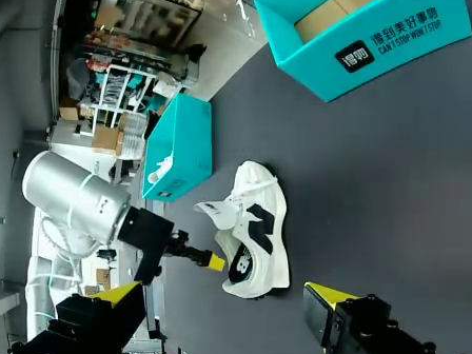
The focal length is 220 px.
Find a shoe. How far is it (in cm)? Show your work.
Pixel: (248, 219)
Opposite edges: (217, 241), (283, 218)
Size in the image = sqrt((283 - 217)^2 + (241 - 218)^2) = 70 px
Physical size: about 14.0 cm
Depth = focal length * physical size / size in the image = 220 * 14.0 / 70 = 44.0 cm
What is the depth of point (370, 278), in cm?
27.1
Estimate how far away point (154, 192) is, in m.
0.846
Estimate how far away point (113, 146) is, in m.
2.605
